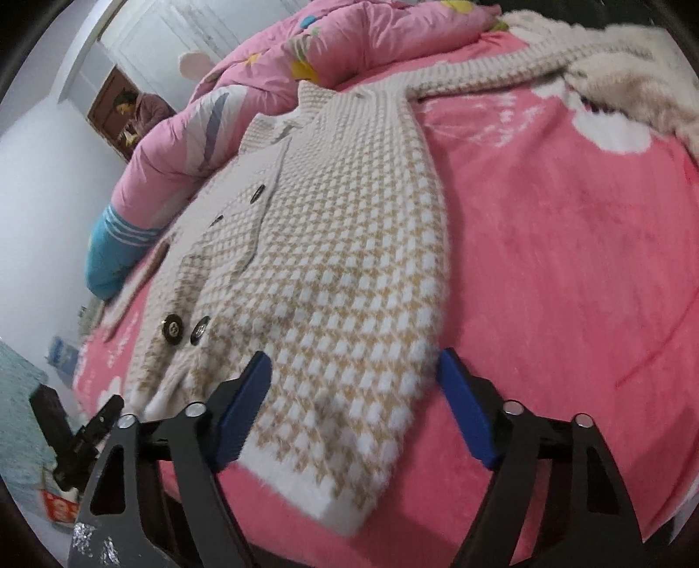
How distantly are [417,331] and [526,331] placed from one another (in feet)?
0.135

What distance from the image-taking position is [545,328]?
3.10 inches

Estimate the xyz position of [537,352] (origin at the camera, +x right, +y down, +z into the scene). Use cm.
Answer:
(6.3, 2.3, 7.7)

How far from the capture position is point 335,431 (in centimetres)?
9.3

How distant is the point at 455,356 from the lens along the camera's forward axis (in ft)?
0.293

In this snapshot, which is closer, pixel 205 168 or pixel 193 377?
pixel 193 377

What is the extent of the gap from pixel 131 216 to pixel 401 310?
78.0 cm

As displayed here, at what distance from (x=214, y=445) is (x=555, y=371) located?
108 mm

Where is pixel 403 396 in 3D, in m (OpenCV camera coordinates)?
(0.016, 0.038, 0.089)

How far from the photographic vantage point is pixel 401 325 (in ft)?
0.333

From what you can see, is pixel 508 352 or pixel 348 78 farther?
pixel 348 78

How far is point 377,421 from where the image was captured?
3.46 inches

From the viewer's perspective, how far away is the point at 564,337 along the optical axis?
0.242 ft

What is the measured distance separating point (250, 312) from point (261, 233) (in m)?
0.070

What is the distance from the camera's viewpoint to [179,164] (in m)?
0.541

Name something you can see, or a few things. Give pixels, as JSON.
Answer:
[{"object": "person", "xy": [143, 113]}, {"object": "cardigan", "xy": [340, 244]}, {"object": "fluffy cream garment", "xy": [633, 82]}]

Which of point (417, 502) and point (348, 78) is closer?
point (417, 502)

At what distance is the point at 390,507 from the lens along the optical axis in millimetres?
74
